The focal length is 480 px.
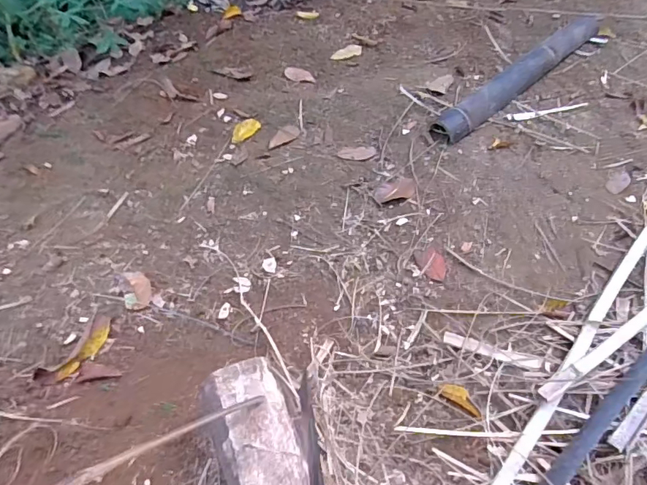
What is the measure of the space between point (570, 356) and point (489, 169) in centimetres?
57.8

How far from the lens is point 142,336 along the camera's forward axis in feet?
3.285

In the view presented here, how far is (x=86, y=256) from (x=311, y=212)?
515mm

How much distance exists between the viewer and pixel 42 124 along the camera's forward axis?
5.253 ft

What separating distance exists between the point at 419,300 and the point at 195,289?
480mm

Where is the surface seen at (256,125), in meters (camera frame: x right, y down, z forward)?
(-0.186, -0.340, 1.448)

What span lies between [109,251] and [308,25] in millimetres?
1169

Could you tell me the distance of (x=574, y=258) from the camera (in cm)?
101.0

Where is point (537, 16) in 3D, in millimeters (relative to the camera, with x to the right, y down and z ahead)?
(820, -860, 1741)

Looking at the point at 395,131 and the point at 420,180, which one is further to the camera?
the point at 395,131

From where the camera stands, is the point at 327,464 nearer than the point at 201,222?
Yes

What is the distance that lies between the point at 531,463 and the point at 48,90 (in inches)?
71.04

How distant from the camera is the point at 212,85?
1.609 m

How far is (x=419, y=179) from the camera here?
47.94 inches

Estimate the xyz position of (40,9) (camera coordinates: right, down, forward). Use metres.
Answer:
(-0.967, -0.809, 1.834)

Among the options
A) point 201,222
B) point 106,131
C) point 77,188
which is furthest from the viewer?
point 106,131

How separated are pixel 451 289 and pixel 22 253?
989mm

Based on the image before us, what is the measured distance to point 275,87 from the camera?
1587mm

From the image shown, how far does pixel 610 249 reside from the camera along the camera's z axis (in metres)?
1.005

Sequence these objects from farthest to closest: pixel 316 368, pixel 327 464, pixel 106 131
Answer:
pixel 106 131, pixel 316 368, pixel 327 464

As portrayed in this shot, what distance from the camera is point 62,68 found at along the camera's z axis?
5.987 ft

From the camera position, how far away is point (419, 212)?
1.147 m
